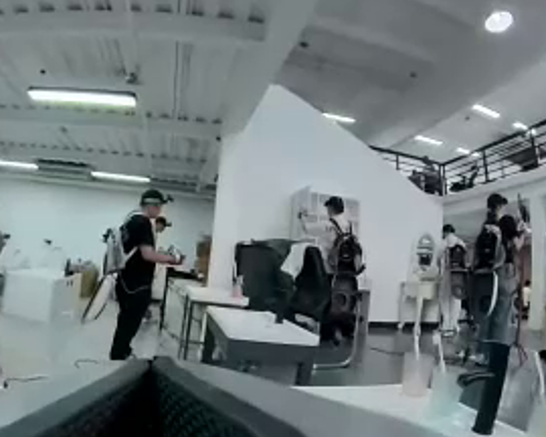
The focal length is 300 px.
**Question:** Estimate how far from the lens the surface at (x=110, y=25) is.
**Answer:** That's 179.2 centimetres.

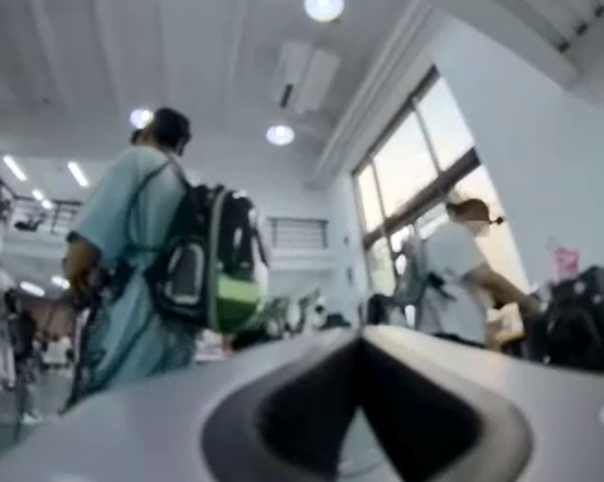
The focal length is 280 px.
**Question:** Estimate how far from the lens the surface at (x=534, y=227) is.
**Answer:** That's 196.4 centimetres.

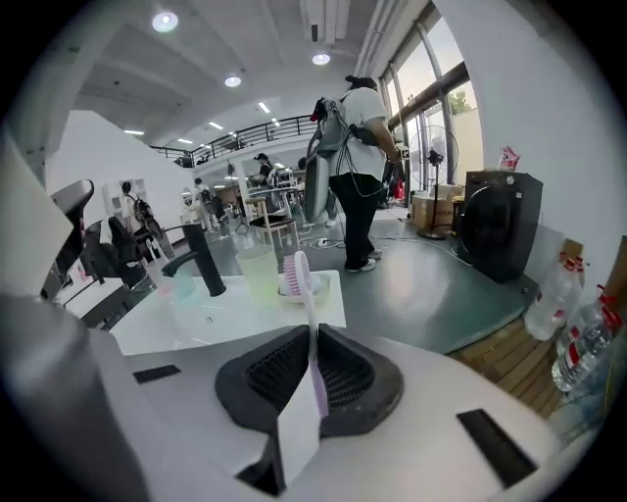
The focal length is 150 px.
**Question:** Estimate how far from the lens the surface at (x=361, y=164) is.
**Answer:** That's 79.1 centimetres.

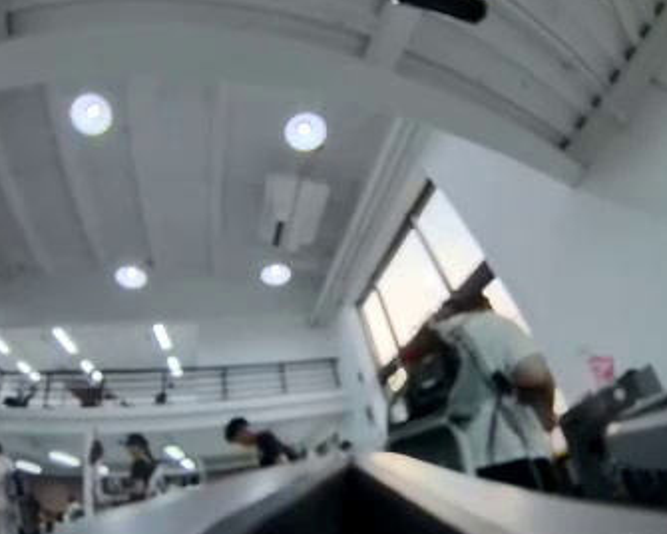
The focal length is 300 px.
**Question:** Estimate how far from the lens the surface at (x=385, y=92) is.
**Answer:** That's 140.3 centimetres.

